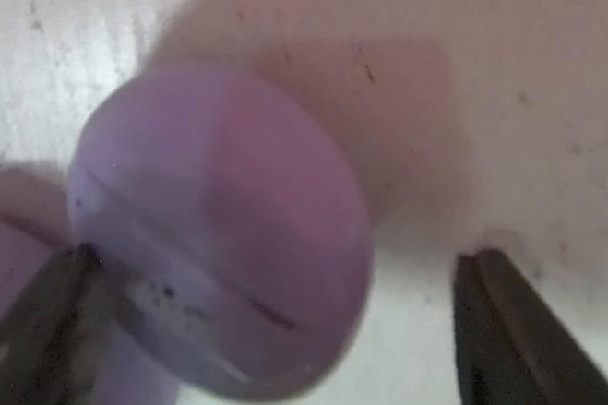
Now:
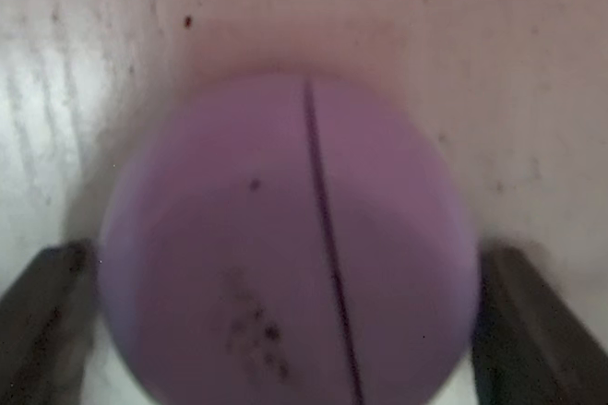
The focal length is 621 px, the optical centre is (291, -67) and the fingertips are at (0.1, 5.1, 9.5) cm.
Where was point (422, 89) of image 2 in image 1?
[506, 50]
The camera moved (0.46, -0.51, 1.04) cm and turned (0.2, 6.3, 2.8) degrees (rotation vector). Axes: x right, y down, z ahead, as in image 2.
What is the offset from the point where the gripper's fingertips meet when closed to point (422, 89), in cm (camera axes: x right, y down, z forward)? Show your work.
Match in image 1: (506, 50)
Lens distortion: small
Without the rotation = (506, 50) rotated by (-0.2, -6.3, -2.8) degrees = (437, 40)
Shift in y = 40 - 89 = -49 px
Pixels from centre = 40 - (-67) = 107 px
Depth = (focal length * move down - pixels from centre * move ahead) / shift = (621 * (-0.51) - 107 * 1.04) / (-49) = (-316.71 - 111.28) / (-49) = -427.99 / (-49) = 8.7 cm
Right of the camera = (x - centre x) * depth / focal length = (422 - 291) * 8.7 / 621 = 1.8 cm
Down from the camera = (y - centre y) * depth / focal length = (89 - (-67)) * 8.7 / 621 = 2.2 cm
Offset = (right, down, depth) - fingertips = (1.8, 2.2, 8.7) - (0.1, 5.1, 9.5) = (1.7, -2.9, -0.8) cm
Between the fingers? no
